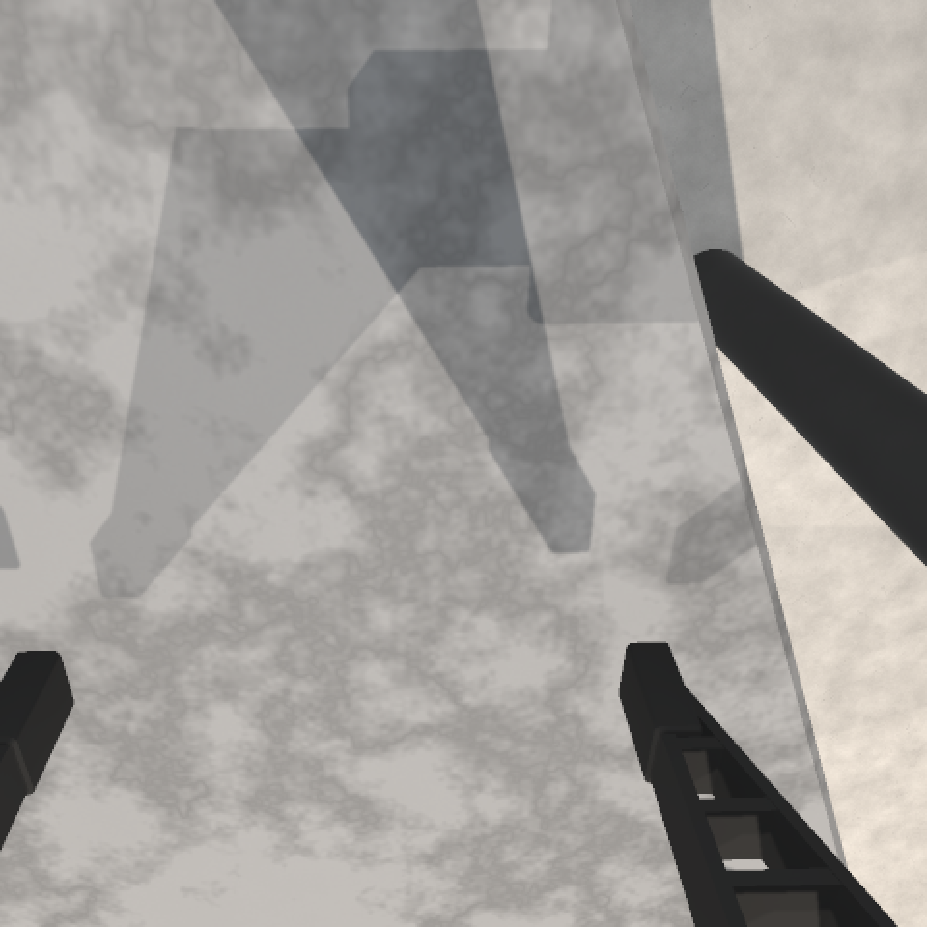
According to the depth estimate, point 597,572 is 6 inches from the camera.
